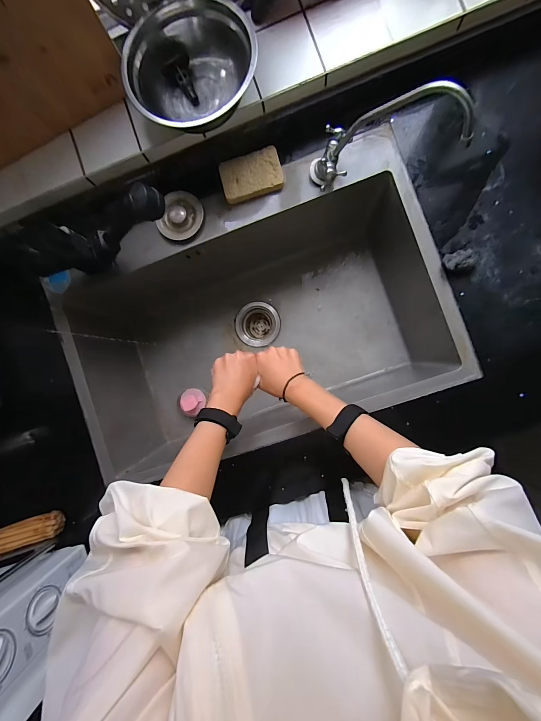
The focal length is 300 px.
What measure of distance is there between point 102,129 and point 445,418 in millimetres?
726

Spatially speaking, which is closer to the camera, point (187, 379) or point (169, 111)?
point (169, 111)

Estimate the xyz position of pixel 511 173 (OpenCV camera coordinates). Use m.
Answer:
(0.386, -0.300, 0.481)

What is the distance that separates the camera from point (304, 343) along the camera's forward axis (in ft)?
2.358

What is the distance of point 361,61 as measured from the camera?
0.450m

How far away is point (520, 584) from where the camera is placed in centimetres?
21.6

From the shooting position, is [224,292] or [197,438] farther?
[224,292]

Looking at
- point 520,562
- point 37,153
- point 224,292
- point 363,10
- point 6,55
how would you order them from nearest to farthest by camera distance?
1. point 520,562
2. point 6,55
3. point 363,10
4. point 37,153
5. point 224,292

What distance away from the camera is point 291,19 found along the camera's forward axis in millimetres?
448

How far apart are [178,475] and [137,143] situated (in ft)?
1.636

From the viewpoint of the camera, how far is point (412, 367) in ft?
2.220

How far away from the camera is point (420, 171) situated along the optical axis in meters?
0.499

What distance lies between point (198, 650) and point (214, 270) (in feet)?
2.176

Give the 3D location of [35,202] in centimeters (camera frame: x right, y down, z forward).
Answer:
(-38.4, -25.8, 49.0)

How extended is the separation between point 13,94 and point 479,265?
28.67 inches

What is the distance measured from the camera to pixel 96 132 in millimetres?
483

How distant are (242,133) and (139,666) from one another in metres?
0.645

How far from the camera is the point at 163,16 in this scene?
375mm

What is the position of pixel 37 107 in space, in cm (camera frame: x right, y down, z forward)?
(-33.6, -36.6, 43.3)

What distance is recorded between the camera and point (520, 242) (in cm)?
48.3

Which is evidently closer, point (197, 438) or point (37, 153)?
point (197, 438)

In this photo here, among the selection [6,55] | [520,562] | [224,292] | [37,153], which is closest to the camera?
[520,562]

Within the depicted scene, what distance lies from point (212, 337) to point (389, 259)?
45.1cm
